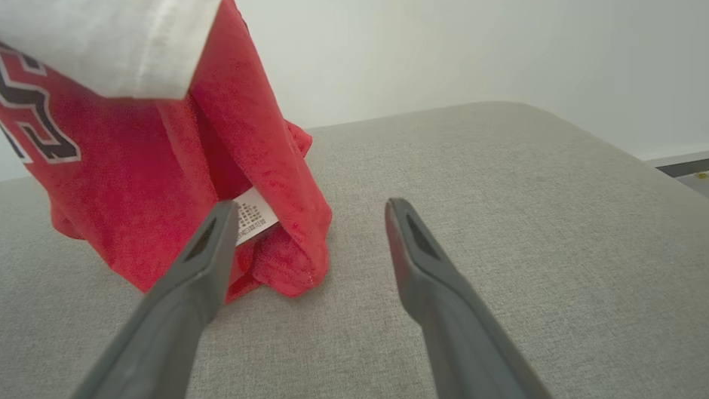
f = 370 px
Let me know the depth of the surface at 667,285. Its depth is about 23.1 centimetres.
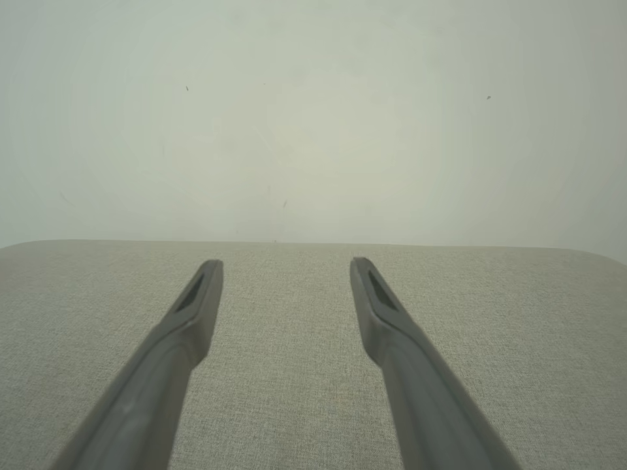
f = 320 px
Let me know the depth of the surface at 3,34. Its depth is about 59.7 centimetres.
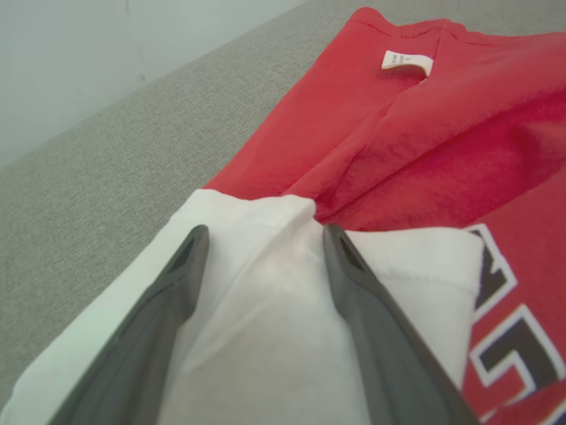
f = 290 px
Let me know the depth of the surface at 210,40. Its depth is about 43.1 centimetres.
